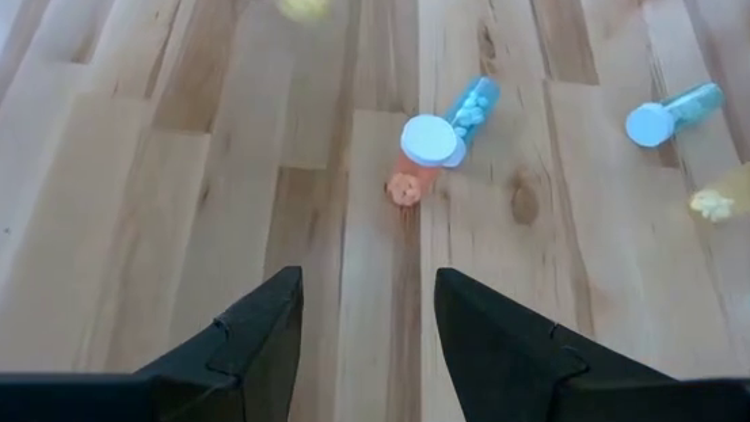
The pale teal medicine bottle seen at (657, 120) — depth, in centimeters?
Approximately 27.8 centimeters.
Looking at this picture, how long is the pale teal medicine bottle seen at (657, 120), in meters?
Approximately 0.070 meters.
